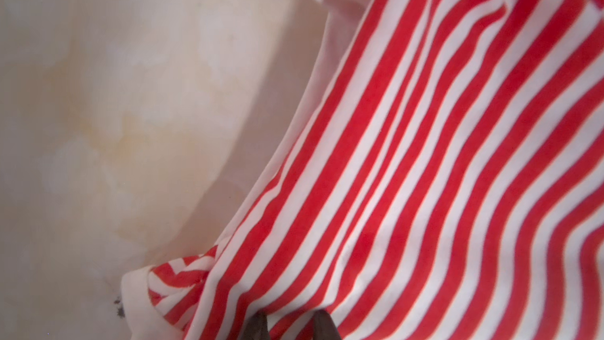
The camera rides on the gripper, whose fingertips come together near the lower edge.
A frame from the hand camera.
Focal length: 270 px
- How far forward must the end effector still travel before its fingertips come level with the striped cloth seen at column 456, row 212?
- 0.6 inches or so.
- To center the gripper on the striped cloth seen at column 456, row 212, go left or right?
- Easy: right.
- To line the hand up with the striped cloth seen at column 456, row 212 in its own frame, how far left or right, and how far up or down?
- Move the gripper 2.3 inches to the right and 1.5 inches up.
